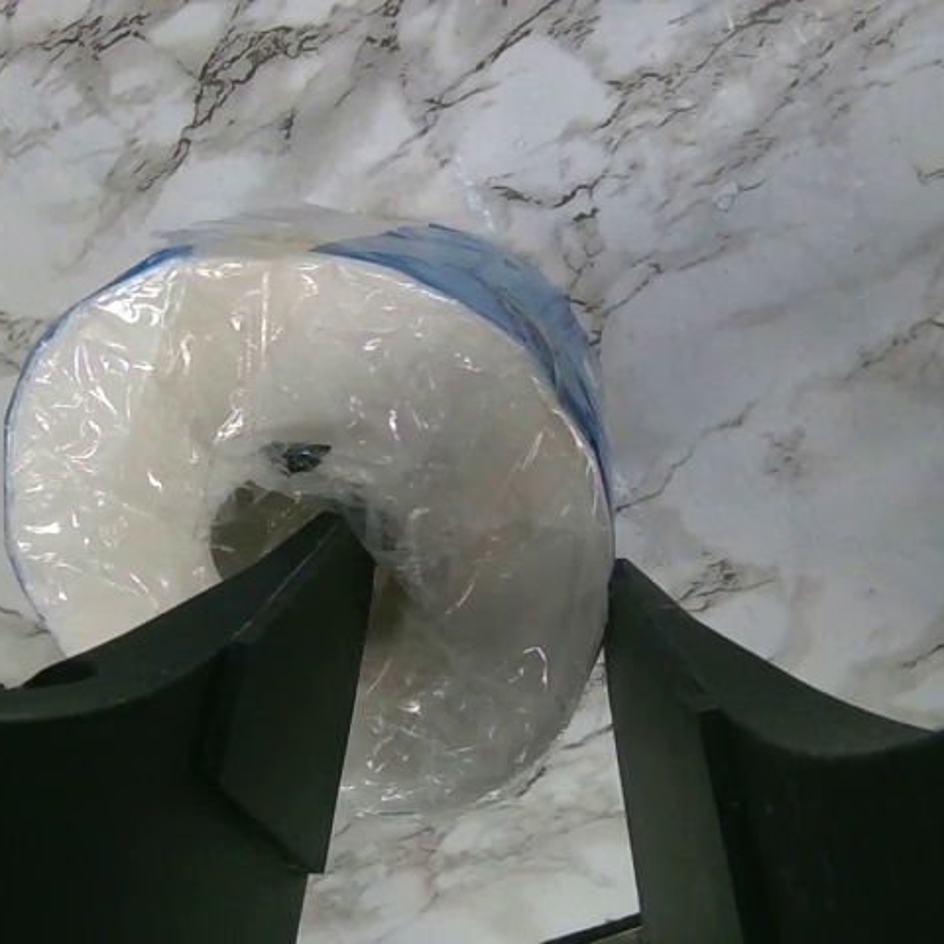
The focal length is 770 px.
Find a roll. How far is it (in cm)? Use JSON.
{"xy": [396, 378], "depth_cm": 12.0}
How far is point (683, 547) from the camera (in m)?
0.237
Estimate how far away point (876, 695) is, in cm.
24.7
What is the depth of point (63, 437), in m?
0.127
